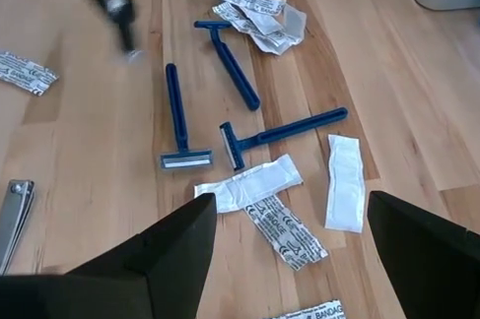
<question>From the camera's view, to sweep the white bandage sachet at column 347, row 188 away from the gripper, do you sweep to the left?</question>
<answer>No.</answer>
<question>If you traced a finger across the picture starting from its right side, would it hit the silver nail clipper at column 19, row 196 after the white bandage sachet at column 347, row 188?</question>
<answer>Yes.</answer>
